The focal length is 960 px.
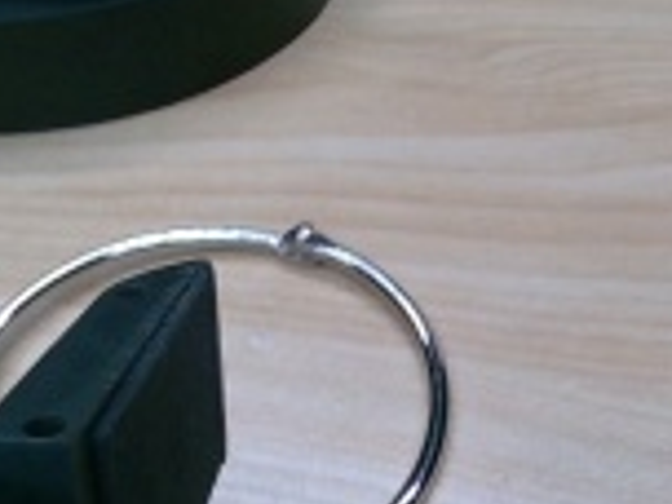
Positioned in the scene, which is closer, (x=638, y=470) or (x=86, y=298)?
(x=638, y=470)

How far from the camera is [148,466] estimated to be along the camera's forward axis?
0.077 meters

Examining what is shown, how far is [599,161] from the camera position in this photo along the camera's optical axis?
0.697ft

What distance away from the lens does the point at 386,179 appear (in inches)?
8.46

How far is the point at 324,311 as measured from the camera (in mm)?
187

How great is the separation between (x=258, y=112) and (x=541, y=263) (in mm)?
84

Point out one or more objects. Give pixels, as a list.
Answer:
- ring (435,408)

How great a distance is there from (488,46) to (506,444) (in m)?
0.126

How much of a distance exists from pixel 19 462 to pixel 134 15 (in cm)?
17.2

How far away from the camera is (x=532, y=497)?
152 mm

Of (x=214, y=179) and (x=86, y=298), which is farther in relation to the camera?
(x=214, y=179)

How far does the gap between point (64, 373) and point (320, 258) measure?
0.120 meters

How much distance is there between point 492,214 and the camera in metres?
0.203

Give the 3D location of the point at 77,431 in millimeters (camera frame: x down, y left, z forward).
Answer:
(12, 18, 68)

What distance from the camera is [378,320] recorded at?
18.4 centimetres

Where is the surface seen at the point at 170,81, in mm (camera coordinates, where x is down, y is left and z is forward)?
(-41, 39, 239)

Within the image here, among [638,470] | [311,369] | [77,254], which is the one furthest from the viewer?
[77,254]

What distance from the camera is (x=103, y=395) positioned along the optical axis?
0.073 metres
